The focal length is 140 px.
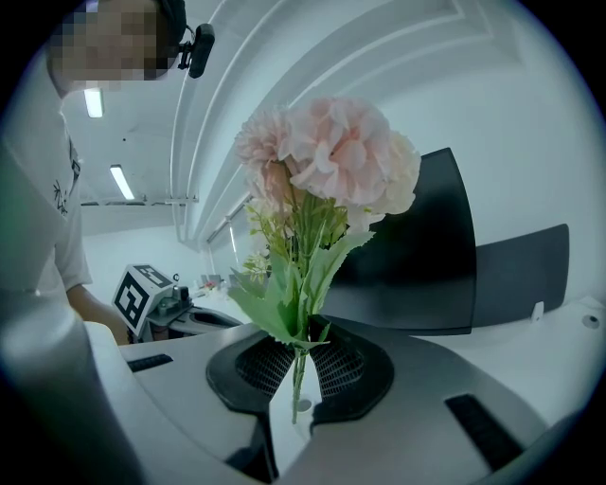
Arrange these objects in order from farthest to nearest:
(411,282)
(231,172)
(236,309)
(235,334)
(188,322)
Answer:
(231,172)
(236,309)
(411,282)
(188,322)
(235,334)

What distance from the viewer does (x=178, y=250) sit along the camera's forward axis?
8.561 ft

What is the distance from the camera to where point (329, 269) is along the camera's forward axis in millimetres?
94

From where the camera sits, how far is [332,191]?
0.077m

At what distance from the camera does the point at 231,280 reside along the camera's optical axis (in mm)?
1219

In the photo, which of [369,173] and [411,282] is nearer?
[369,173]

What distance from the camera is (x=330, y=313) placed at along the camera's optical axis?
0.378 meters

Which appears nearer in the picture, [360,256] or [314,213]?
[314,213]

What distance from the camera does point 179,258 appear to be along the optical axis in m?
2.578

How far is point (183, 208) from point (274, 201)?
2997 mm

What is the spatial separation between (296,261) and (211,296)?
180.7cm

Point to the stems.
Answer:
(298, 380)

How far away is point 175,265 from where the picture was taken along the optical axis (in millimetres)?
2483

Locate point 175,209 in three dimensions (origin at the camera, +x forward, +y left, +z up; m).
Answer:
(1.504, 1.713, 0.424)

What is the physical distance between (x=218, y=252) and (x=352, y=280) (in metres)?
2.603

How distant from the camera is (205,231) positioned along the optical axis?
236.9 centimetres

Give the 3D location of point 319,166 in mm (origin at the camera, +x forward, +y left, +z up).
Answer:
(71, -8, 40)

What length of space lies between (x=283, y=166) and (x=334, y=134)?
3.4 cm
